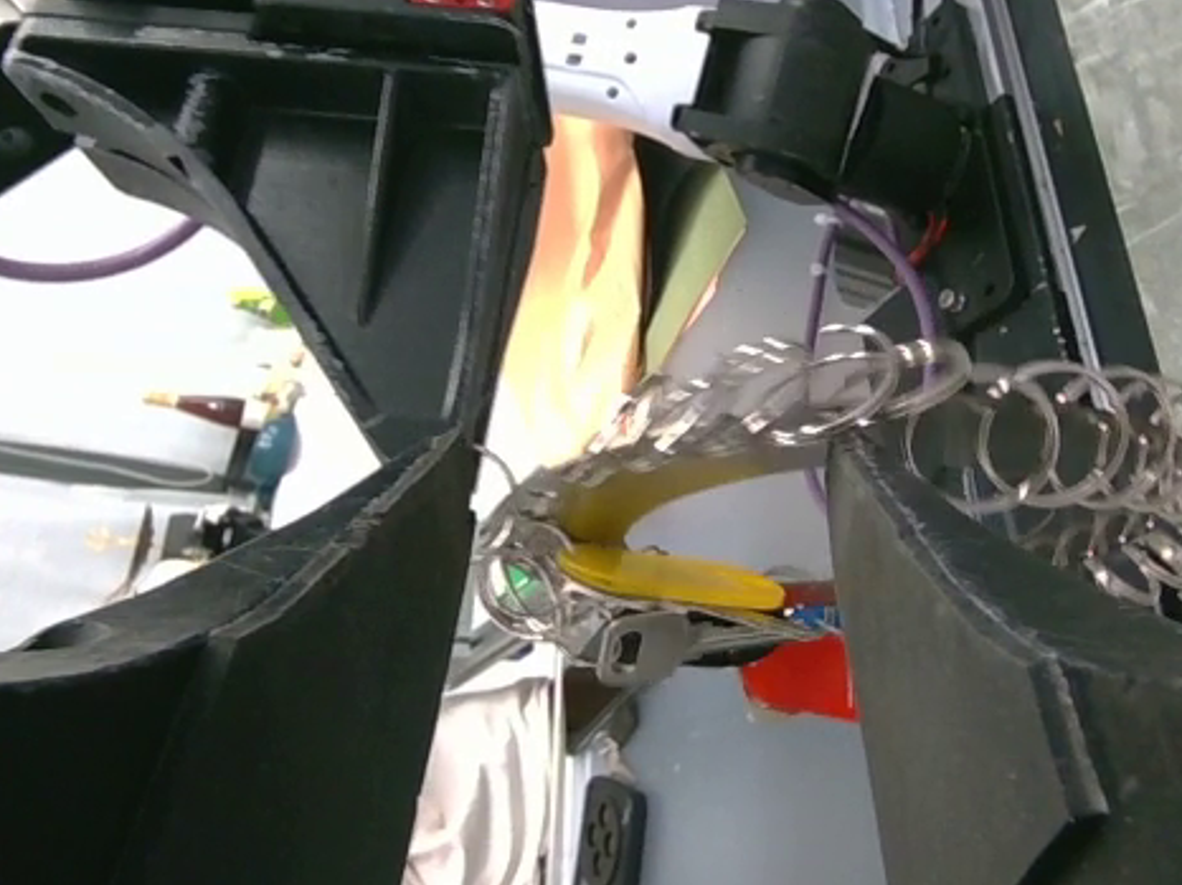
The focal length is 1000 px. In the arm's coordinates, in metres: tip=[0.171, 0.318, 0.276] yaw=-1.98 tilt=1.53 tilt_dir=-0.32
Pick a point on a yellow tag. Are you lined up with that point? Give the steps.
Yellow tag: pixel (615, 571)
Going straight down, the gripper lands at: (675, 457)
Offset right in the image ≈ -0.033 m
Offset up in the image ≈ -0.006 m
Image right, in the arm's axes = (cos(yaw), sin(yaw)) = (cos(-1.98), sin(-1.98)) = (-0.398, -0.917)
Image up, in the arm's axes = (-sin(yaw), cos(yaw)) = (0.917, -0.398)
Move = offset right · image right + offset up · image up = -0.033 · (-0.398, -0.917) + (-0.006) · (0.917, -0.398) = (0.008, 0.033) m
Goal = tip + move = (0.171, 0.318) + (0.008, 0.033) = (0.179, 0.351) m
Length of the move = √(0.008² + 0.033²) = 0.034 m
Lined up (within 0.02 m)? 0.034 ≥ 0.02, so no
